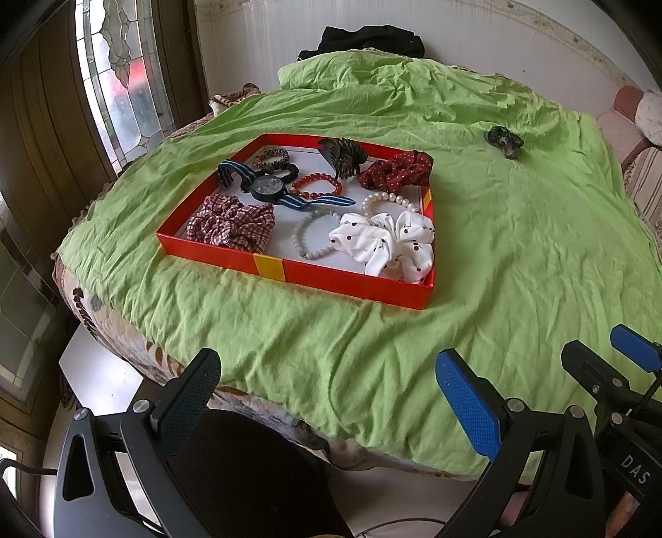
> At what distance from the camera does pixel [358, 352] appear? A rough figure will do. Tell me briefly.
Looks like 0.17 m.
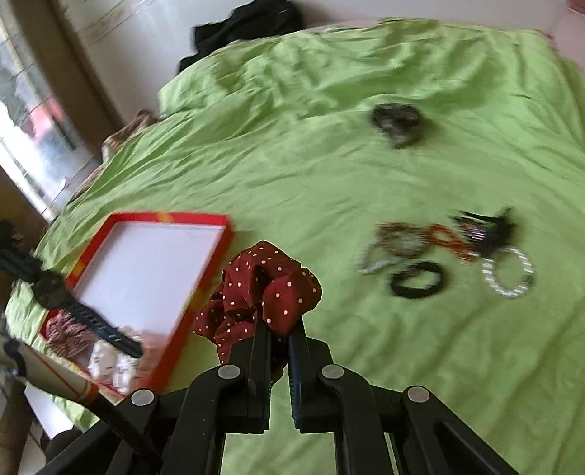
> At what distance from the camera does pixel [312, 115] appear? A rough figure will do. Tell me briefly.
Looks like 0.55 m.
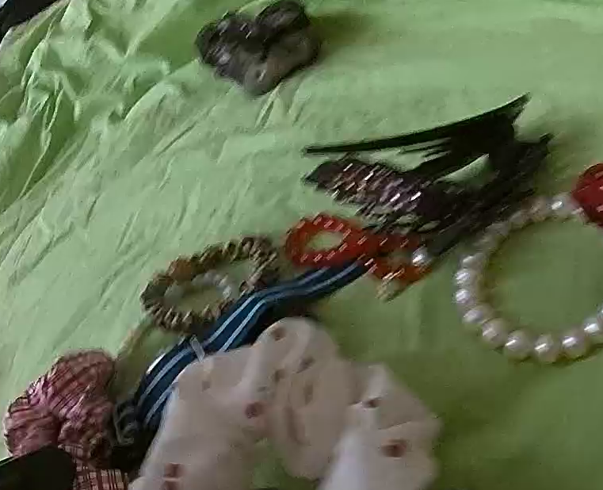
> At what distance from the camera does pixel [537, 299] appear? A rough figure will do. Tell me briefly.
Looks like 0.15 m.
